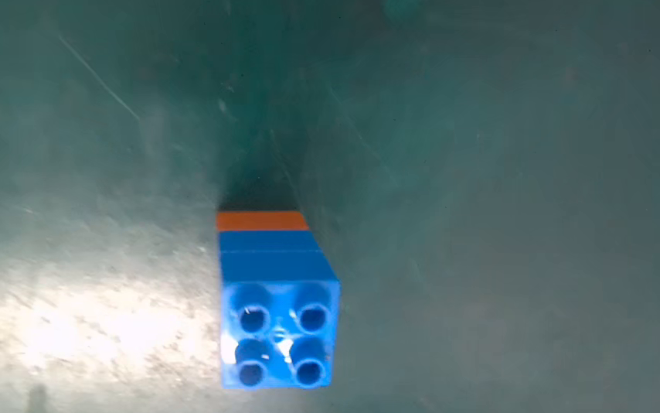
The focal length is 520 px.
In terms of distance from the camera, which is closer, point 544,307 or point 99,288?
point 99,288

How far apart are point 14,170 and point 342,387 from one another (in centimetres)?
15.7

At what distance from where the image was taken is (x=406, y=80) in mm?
202

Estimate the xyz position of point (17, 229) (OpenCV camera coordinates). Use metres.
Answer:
(-0.117, 0.007, 0.175)

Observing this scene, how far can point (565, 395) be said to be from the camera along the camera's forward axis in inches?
9.97

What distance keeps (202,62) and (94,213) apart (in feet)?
0.211

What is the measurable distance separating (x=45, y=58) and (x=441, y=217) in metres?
0.155

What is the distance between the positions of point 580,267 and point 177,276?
0.159 m

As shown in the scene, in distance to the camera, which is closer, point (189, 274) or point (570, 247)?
point (189, 274)

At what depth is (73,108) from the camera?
0.566 feet

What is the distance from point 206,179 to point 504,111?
0.108 m

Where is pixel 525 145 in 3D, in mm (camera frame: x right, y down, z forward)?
(67, -19, 220)

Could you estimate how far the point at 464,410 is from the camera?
9.57 inches

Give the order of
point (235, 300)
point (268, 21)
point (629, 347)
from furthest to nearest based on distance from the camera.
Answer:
1. point (629, 347)
2. point (268, 21)
3. point (235, 300)

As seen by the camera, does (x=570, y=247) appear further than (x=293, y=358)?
Yes

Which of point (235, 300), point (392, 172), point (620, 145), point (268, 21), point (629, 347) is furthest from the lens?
point (629, 347)

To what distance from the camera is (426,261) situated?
221 mm

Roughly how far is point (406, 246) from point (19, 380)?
6.54 inches

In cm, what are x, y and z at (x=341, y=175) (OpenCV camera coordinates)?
(0.2, -1.0, 20.4)

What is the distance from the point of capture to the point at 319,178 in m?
0.202

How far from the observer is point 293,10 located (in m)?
0.186

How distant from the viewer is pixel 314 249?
0.166 metres

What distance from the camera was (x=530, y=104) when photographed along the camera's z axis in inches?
8.51
